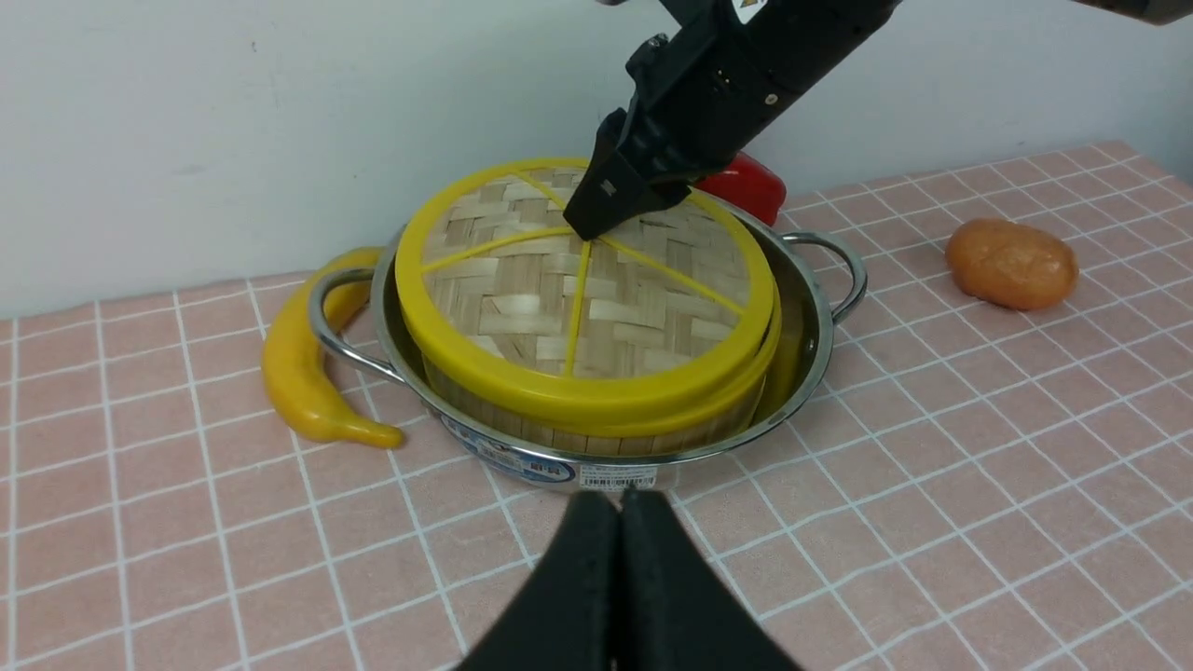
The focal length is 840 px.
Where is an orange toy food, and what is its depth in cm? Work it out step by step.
Position in the image: (1012, 264)
Edges: (999, 304), (1023, 225)
Size in pixels = √((1023 − 999)² + (304 − 225)²) = 83 px
Real size ≈ 6.2 cm
Distance = focal length × real size / size in pixels = 840 × 6.2 / 83 = 62.7 cm
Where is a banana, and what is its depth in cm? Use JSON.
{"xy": [312, 408], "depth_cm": 47.9}
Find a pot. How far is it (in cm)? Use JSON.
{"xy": [553, 469], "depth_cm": 42.6}
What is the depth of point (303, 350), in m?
0.50
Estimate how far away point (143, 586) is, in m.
0.41
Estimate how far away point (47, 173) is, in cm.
49.7
